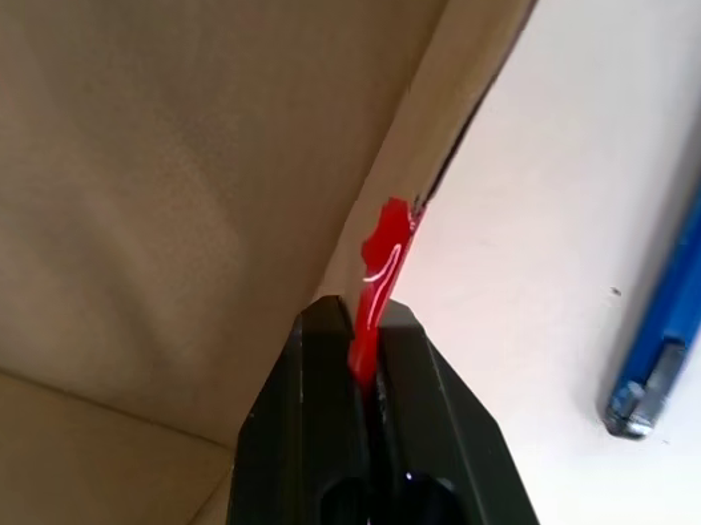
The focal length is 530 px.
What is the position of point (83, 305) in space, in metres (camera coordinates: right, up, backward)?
(-0.079, -0.012, -0.149)

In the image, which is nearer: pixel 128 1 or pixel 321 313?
pixel 321 313

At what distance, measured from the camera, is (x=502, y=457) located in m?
0.063

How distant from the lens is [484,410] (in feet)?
0.218

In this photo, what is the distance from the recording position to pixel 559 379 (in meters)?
0.173

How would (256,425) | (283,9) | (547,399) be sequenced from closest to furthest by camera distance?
(256,425), (283,9), (547,399)

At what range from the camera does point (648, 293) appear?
163mm

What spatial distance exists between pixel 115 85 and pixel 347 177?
64 mm

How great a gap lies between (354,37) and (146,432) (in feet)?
0.418

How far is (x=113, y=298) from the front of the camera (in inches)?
5.82

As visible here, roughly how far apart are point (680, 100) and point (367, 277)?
123 mm

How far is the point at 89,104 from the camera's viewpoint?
0.131 meters

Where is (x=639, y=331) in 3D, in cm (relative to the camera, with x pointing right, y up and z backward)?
(8.9, -2.1, -16.6)

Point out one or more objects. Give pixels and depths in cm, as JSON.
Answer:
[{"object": "cutter", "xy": [689, 279], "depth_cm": 15.3}, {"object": "red tape", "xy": [379, 279], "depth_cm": 7.0}]

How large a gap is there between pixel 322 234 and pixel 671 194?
0.100m

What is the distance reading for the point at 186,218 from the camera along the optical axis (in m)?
0.139

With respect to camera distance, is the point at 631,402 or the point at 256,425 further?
the point at 631,402

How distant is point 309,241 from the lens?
13.8 centimetres
